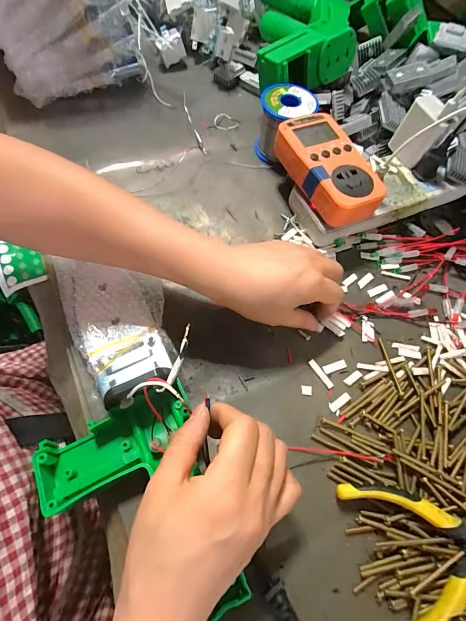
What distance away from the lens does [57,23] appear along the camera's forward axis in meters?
0.364

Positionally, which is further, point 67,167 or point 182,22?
point 182,22

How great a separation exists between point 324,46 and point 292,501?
470 millimetres

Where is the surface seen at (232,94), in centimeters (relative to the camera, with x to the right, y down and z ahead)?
(-0.1, -31.7, 47.0)

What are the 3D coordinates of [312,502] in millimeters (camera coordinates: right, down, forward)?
(63, 152, 254)

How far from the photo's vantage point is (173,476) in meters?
0.181

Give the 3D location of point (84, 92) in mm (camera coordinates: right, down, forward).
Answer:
(-198, -292, 429)

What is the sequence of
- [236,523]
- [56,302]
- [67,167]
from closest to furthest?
[236,523] → [67,167] → [56,302]

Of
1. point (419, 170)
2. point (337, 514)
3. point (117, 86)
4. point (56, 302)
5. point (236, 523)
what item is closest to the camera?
point (236, 523)

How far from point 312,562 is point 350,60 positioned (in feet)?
1.790

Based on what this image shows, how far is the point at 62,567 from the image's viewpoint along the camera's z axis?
0.856 feet

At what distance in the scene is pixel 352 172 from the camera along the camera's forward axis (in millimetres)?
320

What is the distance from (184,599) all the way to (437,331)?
308 mm

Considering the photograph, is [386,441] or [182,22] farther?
[182,22]

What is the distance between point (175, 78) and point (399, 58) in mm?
309

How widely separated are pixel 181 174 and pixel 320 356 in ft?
0.873

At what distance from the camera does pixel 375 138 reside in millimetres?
414

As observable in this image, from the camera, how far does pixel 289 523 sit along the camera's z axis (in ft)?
0.814

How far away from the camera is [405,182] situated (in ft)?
1.209

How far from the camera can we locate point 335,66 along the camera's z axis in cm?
40.3

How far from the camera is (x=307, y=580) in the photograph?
23.3 centimetres

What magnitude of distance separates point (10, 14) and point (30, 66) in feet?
0.154

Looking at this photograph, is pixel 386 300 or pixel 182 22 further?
pixel 182 22
